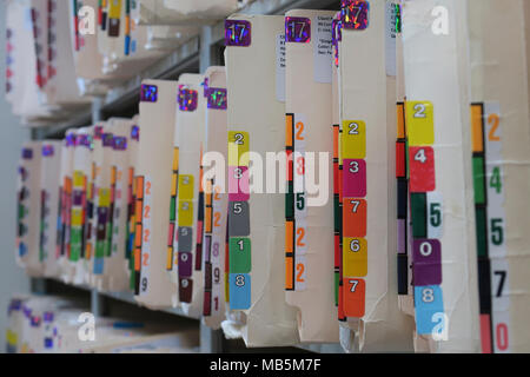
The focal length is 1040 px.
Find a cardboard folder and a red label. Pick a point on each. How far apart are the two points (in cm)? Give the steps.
Cardboard folder: at (302, 150), depth ≈ 70.7 cm
Red label: at (422, 169), depth ≈ 58.5 cm
Gap in the image plane ≈ 6.5 cm
Depth gap = 70.7 - 58.5 = 12.2 cm
Total distance = √(gap in the image plane² + depth gap²) = √(6.5² + 12.2²) = 13.8 cm
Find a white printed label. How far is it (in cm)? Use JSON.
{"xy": [280, 67], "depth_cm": 74.7}
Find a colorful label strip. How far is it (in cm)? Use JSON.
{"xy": [490, 227], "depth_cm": 56.9}
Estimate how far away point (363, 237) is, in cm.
65.0
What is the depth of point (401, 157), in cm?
64.1
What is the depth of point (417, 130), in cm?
58.5
